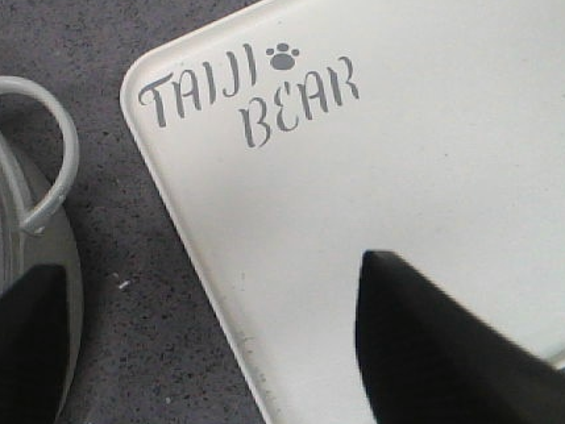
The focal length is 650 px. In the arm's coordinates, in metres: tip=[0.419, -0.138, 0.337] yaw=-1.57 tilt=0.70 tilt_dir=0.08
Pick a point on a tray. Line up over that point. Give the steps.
Tray: pixel (430, 104)
Where the gripper would land: (225, 332)
Error right in the picture ≈ 0.124 m
Error up in the picture ≈ 0.134 m
Picture right, in the arm's axes = (cos(yaw), sin(yaw)) = (cos(-1.57), sin(-1.57)) = (0.001, -1.000)
Picture up, in the arm's axes = (-sin(yaw), cos(yaw)) = (1.000, 0.001)
Move = error right · picture right + error up · picture up = 0.124 · (0.001, -1.000) + 0.134 · (1.000, 0.001) = (0.134, -0.124) m
Goal = tip + move = (0.419, -0.138) + (0.134, -0.124) = (0.553, -0.262) m
Distance to move = √(0.134² + (-0.124)²) = 0.183 m
Already lined up (within 0.02 m)? 0.183 ≥ 0.02, so no
